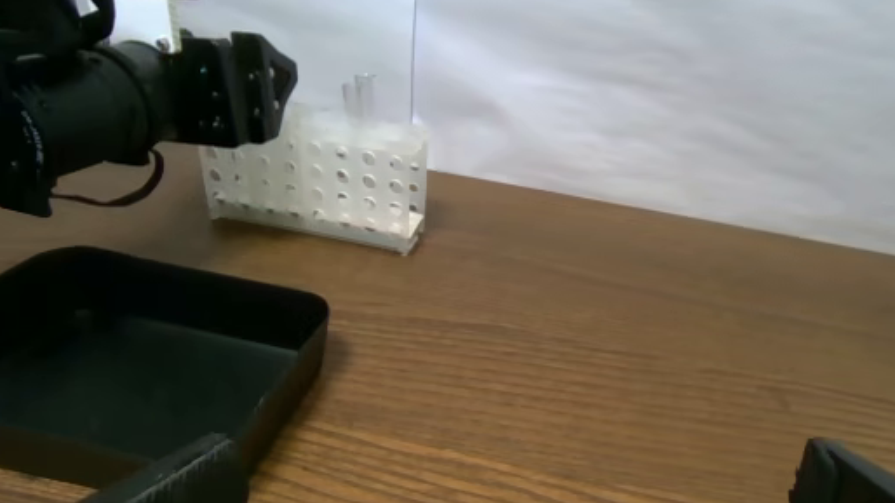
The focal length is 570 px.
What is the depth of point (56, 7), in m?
0.264
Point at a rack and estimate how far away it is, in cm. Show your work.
Pixel: (321, 181)
Endpoints: (210, 149), (425, 190)
Size in pixels = √((425 - 210)² + (190 - 149)²) = 219 px
Physical size ≈ 18.0 cm
Distance from the camera = focal length · physical size / size in pixels = 570 · 18.0 / 219 = 46.8 cm
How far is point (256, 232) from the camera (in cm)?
48.8
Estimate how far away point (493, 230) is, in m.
0.544
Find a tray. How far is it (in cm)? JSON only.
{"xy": [129, 350], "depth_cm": 34.8}
